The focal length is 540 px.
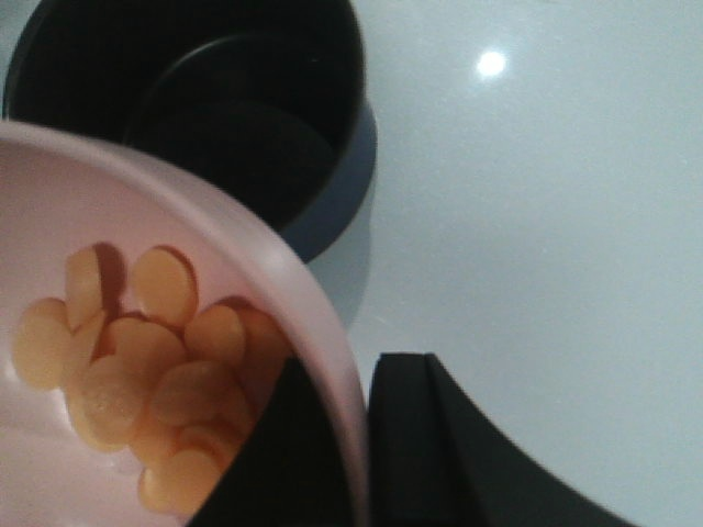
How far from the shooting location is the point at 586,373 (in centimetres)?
25.8

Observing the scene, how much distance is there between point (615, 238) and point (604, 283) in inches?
0.96

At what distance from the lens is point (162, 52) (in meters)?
0.322

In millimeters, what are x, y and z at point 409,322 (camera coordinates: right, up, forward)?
(28, -37, 282)

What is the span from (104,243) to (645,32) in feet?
0.975

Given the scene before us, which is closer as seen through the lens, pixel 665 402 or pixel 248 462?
pixel 248 462

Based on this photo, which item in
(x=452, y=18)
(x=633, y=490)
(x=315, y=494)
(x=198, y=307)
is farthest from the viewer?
(x=452, y=18)

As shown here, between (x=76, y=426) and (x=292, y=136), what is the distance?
0.665 feet

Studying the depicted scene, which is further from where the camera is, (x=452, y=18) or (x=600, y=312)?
(x=452, y=18)

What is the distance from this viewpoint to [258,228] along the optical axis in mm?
105

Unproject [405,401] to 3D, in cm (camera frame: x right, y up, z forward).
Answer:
(0.9, -2.8, 10.0)

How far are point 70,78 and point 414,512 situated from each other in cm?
29.2

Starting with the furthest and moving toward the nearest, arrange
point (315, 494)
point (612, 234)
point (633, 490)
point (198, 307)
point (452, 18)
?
point (452, 18) → point (612, 234) → point (633, 490) → point (198, 307) → point (315, 494)

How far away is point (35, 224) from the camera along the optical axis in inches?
5.25

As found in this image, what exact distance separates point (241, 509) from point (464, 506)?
2.9cm

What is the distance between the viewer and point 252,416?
0.144 meters

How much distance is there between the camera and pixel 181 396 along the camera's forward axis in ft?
0.477

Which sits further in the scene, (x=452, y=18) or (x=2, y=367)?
(x=452, y=18)

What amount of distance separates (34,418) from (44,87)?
7.35 inches

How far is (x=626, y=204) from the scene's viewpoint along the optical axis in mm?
278

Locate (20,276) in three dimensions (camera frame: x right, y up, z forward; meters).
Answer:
(-0.089, -0.006, 0.145)

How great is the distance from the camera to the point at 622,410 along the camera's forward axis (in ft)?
0.827

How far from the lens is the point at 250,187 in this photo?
12.15 inches
